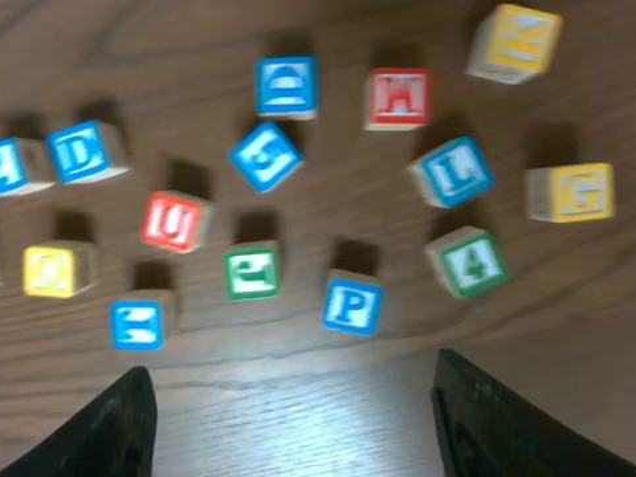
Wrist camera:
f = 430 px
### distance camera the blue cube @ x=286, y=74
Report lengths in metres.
Estimated at 0.238 metres.

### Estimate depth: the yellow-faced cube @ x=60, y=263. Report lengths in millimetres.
Roughly 262 millimetres from the viewpoint.

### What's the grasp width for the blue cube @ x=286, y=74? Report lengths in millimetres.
34 millimetres, roughly.

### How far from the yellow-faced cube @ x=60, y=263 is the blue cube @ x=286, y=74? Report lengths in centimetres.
Best guess: 17.6 centimetres.

